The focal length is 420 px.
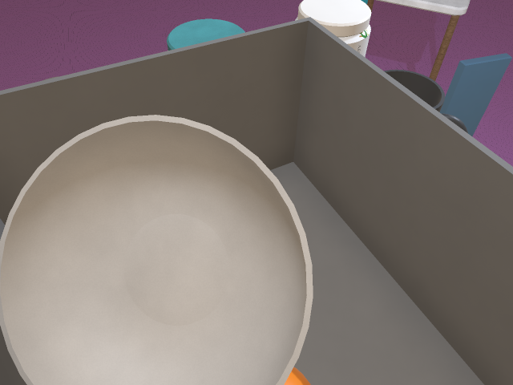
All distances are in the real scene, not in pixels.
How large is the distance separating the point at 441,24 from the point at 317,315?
2.514 metres

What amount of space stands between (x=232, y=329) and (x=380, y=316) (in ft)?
0.536

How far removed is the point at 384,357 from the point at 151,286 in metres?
0.196

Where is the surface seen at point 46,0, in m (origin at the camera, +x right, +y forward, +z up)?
(-1.274, 2.537, 1.167)

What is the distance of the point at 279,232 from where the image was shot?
0.230m

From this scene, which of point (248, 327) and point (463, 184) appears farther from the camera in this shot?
point (463, 184)

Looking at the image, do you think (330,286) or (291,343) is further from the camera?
(330,286)

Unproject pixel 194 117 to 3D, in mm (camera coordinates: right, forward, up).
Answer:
(-55, 372, 67)

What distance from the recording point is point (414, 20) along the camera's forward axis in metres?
2.425

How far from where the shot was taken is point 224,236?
0.253 metres

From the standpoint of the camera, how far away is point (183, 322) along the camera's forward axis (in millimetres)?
255

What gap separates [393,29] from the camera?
234.6cm

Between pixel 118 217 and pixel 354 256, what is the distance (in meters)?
0.229

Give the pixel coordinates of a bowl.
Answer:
(154, 262)

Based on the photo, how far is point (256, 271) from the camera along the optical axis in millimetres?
245

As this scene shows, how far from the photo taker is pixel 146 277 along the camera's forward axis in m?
0.260

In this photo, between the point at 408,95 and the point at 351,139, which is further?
the point at 351,139

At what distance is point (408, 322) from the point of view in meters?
0.352
